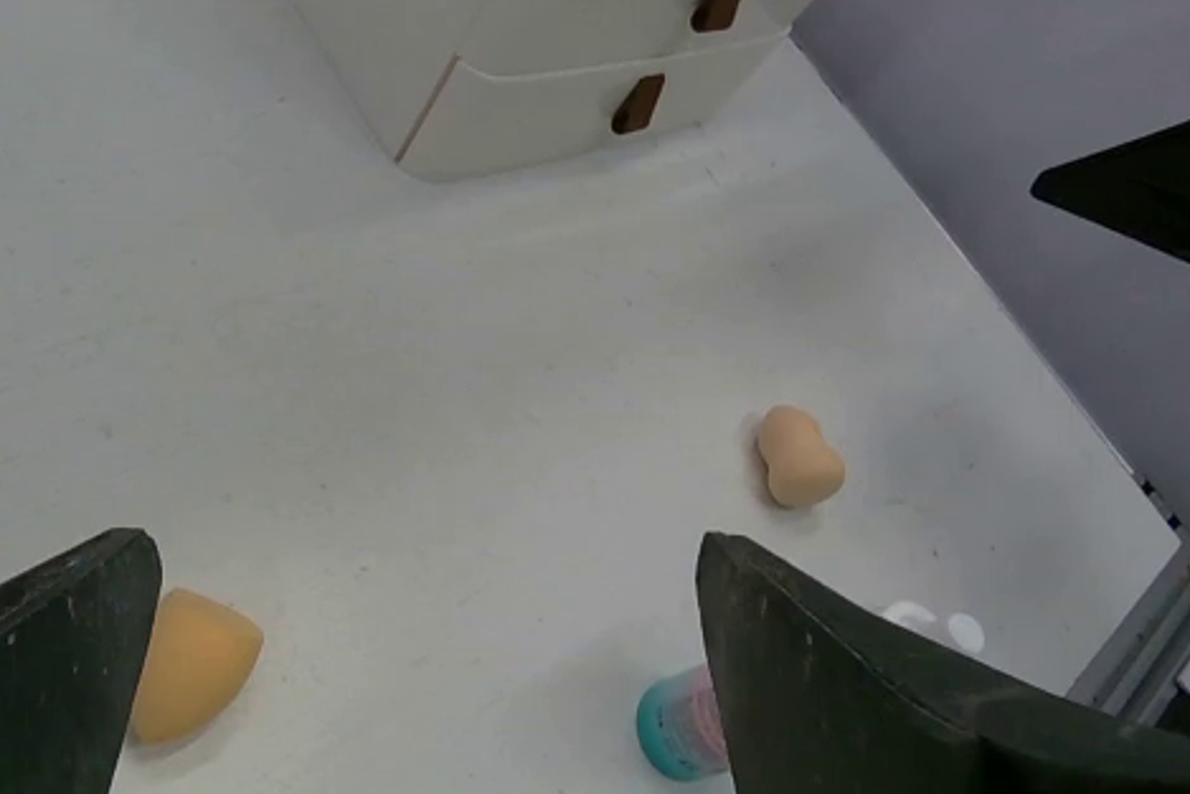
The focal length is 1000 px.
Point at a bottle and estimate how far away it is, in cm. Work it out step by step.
Location: (676, 714)
Endpoints: (667, 678), (692, 779)
Apparent size = √((692 - 667)² + (779 - 678)²) = 104 px
Real size ≈ 4.2 cm
Depth = focal length · real size / apparent size = 1000 · 4.2 / 104 = 40.4 cm
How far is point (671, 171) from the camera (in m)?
0.62
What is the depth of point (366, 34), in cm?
50.1
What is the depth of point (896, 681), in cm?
8.8
